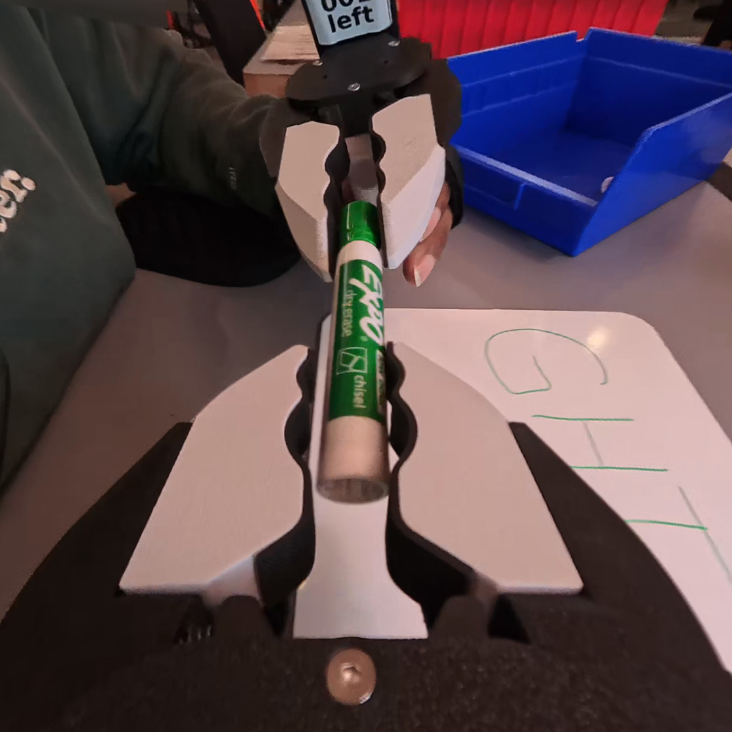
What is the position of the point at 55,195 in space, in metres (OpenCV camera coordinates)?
(-0.189, -0.104, 0.254)

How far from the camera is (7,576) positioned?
0.586 feet

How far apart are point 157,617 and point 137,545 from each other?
1.4 cm

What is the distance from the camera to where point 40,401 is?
23.5 centimetres

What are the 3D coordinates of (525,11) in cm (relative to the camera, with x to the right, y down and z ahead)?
(23.6, -53.1, 66.2)

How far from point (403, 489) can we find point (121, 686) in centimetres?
4.9

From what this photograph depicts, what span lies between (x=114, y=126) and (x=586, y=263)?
408 mm

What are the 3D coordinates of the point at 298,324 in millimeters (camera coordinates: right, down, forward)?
(-49, -30, 301)

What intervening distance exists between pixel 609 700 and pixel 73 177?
355 millimetres

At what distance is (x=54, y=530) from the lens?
19.3 centimetres

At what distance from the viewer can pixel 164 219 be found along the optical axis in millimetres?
361

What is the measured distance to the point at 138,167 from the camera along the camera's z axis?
389mm

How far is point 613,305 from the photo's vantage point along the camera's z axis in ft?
1.068

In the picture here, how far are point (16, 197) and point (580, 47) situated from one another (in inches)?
23.70

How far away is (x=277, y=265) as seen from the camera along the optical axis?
13.18 inches

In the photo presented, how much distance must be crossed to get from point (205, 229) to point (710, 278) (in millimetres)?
411

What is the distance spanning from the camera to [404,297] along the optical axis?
324 mm

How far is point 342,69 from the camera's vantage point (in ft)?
0.710
